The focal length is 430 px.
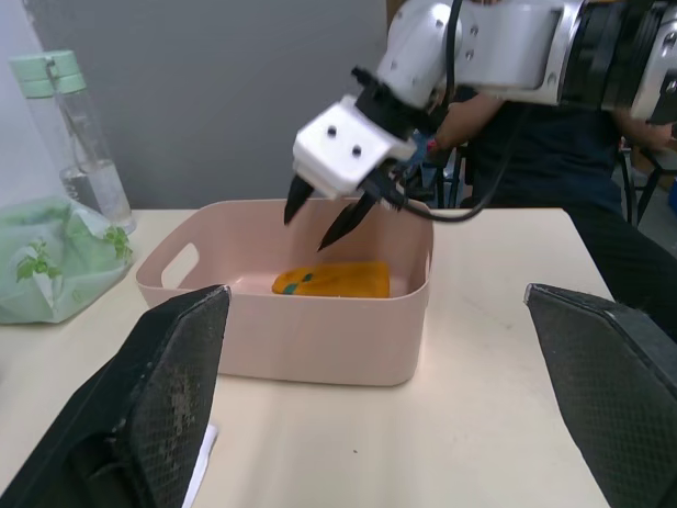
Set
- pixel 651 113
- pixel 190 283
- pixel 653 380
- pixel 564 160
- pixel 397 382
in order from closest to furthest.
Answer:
pixel 653 380, pixel 651 113, pixel 397 382, pixel 190 283, pixel 564 160

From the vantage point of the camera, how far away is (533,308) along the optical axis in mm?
97

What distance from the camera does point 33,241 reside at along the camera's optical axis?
46.0 cm

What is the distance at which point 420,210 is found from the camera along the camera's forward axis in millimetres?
309

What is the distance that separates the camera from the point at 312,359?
0.323 metres

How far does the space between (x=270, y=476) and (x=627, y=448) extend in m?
0.265

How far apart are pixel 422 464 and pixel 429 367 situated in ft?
0.282

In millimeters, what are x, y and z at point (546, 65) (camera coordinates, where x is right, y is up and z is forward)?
(125, 113, 258)

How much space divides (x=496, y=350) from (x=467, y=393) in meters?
0.054

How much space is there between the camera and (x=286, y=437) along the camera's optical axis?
31.1 cm

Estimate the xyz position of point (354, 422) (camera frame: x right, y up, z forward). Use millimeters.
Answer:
(12, -123, 314)

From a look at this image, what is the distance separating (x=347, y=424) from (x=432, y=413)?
0.063 metres

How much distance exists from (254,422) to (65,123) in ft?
1.461

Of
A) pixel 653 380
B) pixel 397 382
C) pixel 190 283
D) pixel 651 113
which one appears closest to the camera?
pixel 653 380

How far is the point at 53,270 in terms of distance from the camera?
1.455ft

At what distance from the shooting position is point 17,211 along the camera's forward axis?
1.664 feet

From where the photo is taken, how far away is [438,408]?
0.317 metres

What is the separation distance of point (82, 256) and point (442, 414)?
0.414 metres

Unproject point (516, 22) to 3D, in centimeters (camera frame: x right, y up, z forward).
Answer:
(10.4, 13.5, 25.1)

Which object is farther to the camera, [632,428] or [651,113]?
[651,113]

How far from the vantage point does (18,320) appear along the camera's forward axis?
448 mm

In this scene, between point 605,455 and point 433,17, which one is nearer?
point 605,455
